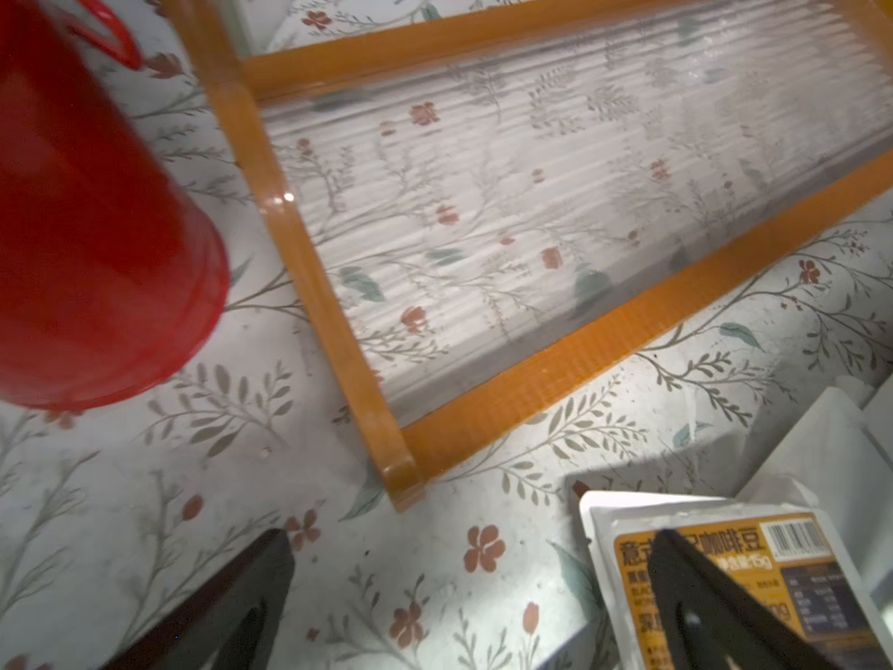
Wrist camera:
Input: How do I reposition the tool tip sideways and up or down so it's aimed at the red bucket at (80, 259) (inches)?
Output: Left 3.8 inches, up 2.4 inches
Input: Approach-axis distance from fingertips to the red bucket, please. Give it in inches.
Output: 1.2 inches
